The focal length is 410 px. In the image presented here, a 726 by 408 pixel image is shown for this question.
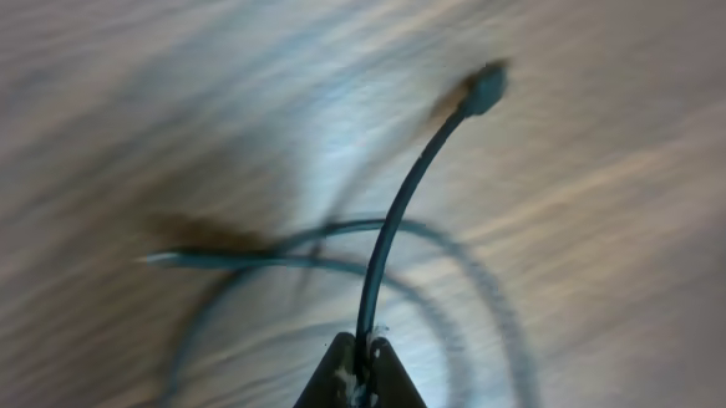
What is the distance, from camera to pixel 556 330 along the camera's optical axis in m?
0.194

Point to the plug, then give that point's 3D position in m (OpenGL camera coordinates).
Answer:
(485, 88), at (0.052, 0.049, -0.174)

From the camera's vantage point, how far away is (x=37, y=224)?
0.467 ft

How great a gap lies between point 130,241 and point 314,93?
0.291 ft

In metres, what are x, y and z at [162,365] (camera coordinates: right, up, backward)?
(-0.078, -0.062, -0.155)

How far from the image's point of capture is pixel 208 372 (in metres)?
0.159

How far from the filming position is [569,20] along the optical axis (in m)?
0.181

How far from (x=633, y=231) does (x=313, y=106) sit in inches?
6.61

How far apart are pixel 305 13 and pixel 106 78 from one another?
0.248 feet

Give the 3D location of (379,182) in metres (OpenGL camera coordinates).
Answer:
(0.007, 0.009, -0.168)

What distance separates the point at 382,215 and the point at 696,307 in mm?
184

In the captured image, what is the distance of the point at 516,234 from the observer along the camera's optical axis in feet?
0.605

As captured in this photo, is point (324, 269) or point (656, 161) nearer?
point (324, 269)

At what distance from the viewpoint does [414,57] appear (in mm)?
167

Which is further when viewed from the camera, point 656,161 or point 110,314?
point 656,161

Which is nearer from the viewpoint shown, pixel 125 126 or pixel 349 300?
pixel 125 126

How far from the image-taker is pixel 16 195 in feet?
0.461

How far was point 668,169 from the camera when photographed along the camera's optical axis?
0.658 feet
